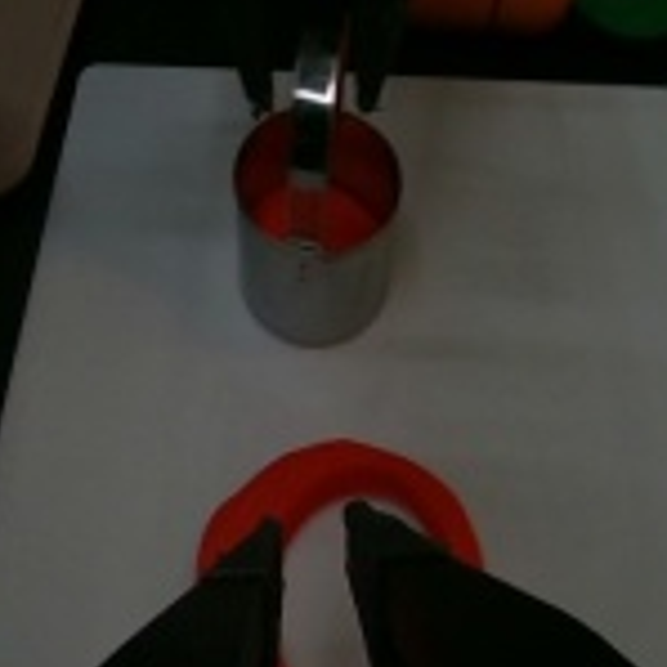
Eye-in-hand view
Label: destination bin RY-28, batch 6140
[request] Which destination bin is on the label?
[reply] The destination bin is RY-28.
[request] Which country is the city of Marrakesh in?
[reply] Marrakesh is in Morocco.
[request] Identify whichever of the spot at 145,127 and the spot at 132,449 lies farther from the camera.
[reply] The spot at 145,127.
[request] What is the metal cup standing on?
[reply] The metal cup is standing on a white board.
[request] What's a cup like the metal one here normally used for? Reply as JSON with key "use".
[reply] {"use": "holding liquids or other contents"}
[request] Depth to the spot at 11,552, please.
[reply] About 0.201m from the camera.
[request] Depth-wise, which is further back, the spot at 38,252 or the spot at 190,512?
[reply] The farther one is the spot at 38,252.
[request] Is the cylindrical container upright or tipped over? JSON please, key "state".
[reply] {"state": "upright"}
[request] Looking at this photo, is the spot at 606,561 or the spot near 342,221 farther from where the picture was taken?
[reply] The more distant is the spot near 342,221.
